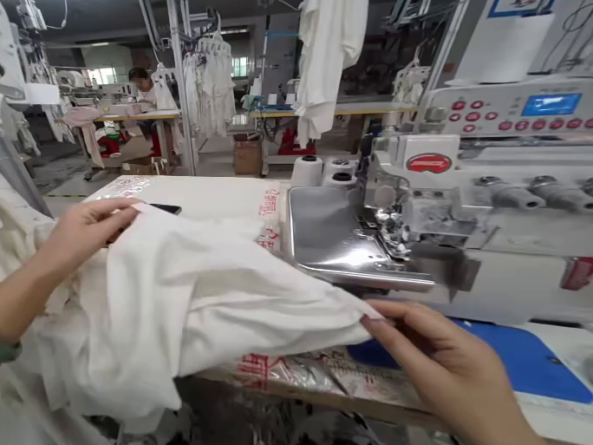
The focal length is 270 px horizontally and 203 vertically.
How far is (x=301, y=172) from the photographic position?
594 mm

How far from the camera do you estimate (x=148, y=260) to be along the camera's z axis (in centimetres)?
19.0

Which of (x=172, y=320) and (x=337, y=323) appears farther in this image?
(x=337, y=323)

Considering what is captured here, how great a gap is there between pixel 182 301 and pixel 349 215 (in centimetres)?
25.0

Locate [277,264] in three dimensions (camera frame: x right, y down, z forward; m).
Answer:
(-0.020, 0.049, 0.263)

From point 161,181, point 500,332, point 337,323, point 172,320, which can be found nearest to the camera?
point 172,320

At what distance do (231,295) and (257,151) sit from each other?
8.111ft

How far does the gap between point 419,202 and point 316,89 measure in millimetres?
902

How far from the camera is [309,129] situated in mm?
1185

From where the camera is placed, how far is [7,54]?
0.482ft

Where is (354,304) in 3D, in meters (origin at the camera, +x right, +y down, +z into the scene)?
(0.040, 0.086, 0.267)

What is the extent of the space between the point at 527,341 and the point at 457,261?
0.124 m

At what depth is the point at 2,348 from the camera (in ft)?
0.555

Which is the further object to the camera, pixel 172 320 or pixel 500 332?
pixel 500 332

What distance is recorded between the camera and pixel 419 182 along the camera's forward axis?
10.46 inches

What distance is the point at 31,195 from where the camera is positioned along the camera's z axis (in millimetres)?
488

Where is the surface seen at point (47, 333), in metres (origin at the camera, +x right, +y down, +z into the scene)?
(-0.278, 0.177, 0.264)

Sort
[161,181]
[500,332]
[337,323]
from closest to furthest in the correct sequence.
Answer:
1. [337,323]
2. [500,332]
3. [161,181]

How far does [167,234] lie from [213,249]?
0.041 m

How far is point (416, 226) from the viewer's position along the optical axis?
0.839 feet

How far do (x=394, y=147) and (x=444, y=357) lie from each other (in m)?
0.212

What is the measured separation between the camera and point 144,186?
0.600 m
